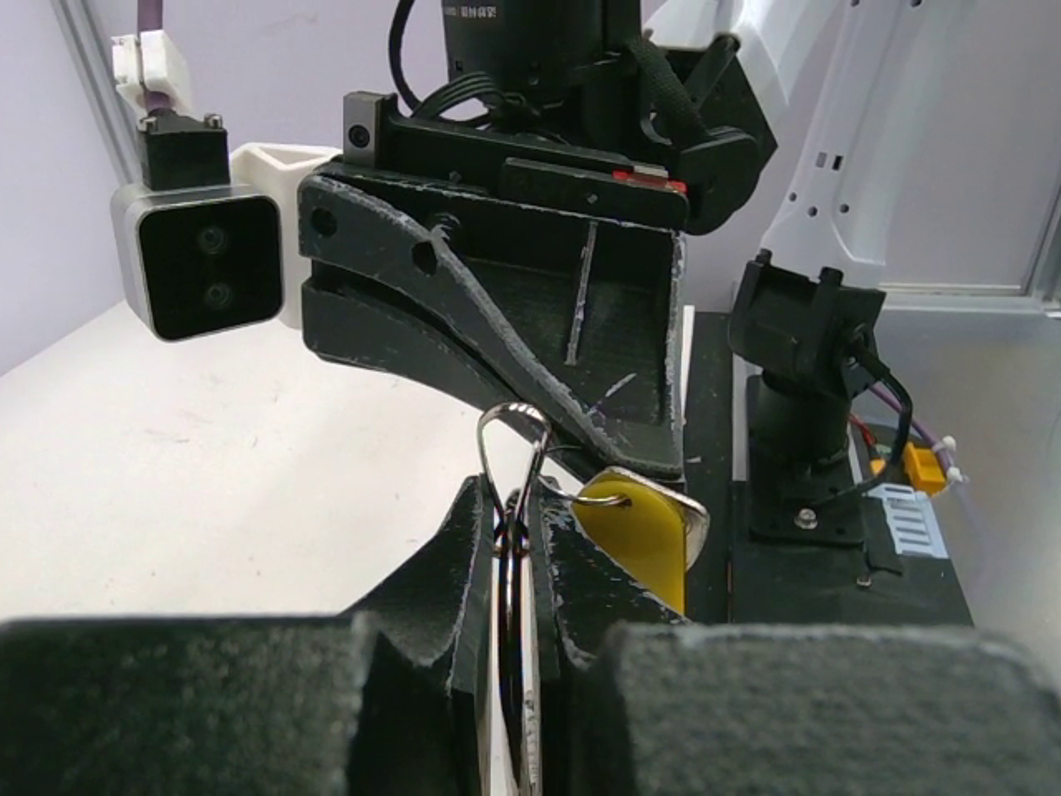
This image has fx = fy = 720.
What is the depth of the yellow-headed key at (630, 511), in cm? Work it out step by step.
Actual size: about 2.5 cm
Edge pixels: (591, 479), (694, 563)
Apparent size = sqrt((694 - 591)^2 + (563 - 479)^2) = 133 px
Distance from the camera = focal length * actual size / apparent size = 720 * 2.5 / 133 = 13.5 cm
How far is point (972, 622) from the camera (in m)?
0.391
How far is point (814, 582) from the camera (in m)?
0.425
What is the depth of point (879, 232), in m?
0.410
